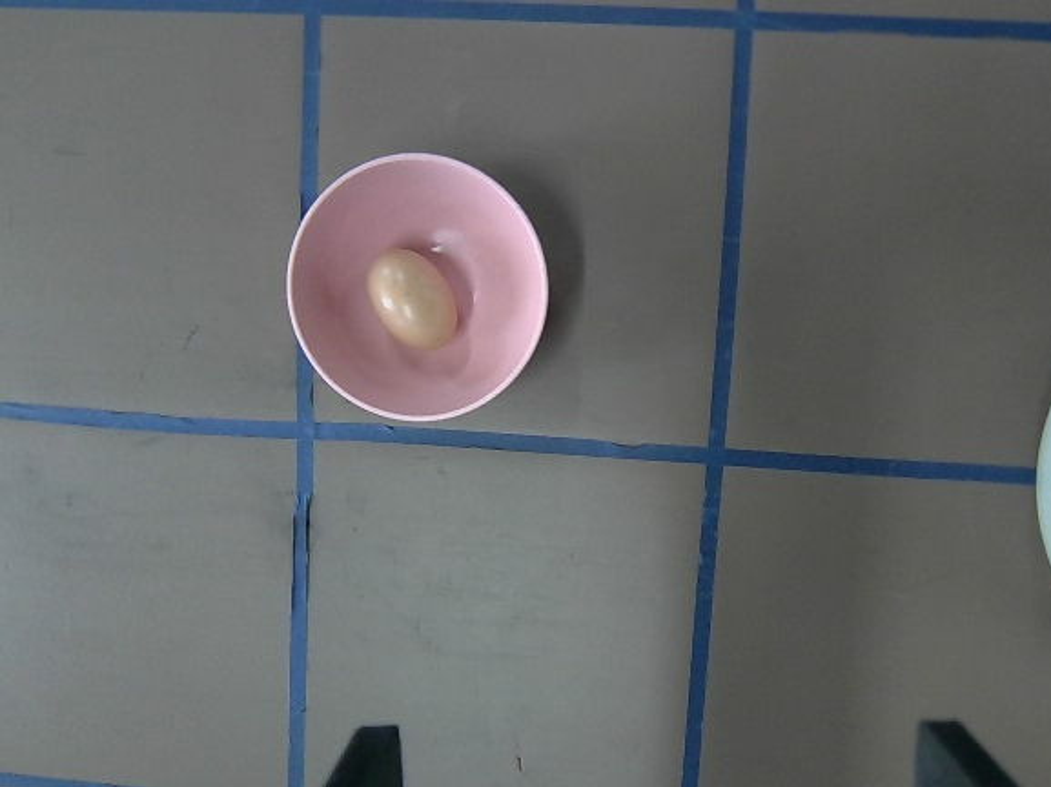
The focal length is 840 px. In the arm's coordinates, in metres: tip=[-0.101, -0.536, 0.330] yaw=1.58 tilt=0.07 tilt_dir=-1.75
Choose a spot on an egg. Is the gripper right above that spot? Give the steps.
Egg: pixel (410, 296)
Going straight down, the gripper lands at: (649, 486)
Offset right in the picture ≈ -0.132 m
Offset up in the picture ≈ 0.110 m
Picture right, in the arm's axes = (cos(yaw), sin(yaw)) = (cos(1.58), sin(1.58)) = (-0.009, 1.000)
Picture up, in the arm's axes = (-sin(yaw), cos(yaw)) = (-1.000, -0.009)
Move = offset right × picture right + offset up × picture up = -0.132 × (-0.009, 1.000) + 0.110 × (-1.000, -0.009) = (-0.109, -0.133) m
Goal = tip + move = (-0.101, -0.536) + (-0.109, -0.133) = (-0.210, -0.669) m
Distance to move = √((-0.109)² + (-0.133)²) = 0.172 m
Lined up (within 0.02 m)? 0.172 ≥ 0.02, so no
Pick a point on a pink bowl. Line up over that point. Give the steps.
Pink bowl: pixel (430, 204)
Going straight down, the gripper lands at: (649, 486)
Offset right in the picture ≈ -0.118 m
Offset up in the picture ≈ 0.158 m
Picture right, in the arm's axes = (cos(yaw), sin(yaw)) = (cos(1.58), sin(1.58)) = (-0.009, 1.000)
Picture up, in the arm's axes = (-sin(yaw), cos(yaw)) = (-1.000, -0.009)
Move = offset right × picture right + offset up × picture up = -0.118 × (-0.009, 1.000) + 0.158 × (-1.000, -0.009) = (-0.157, -0.119) m
Goal = tip + move = (-0.101, -0.536) + (-0.157, -0.119) = (-0.258, -0.655) m
Distance to move = √((-0.157)² + (-0.119)²) = 0.197 m
Lined up to begin with (within 0.02 m)? 0.197 ≥ 0.02, so no
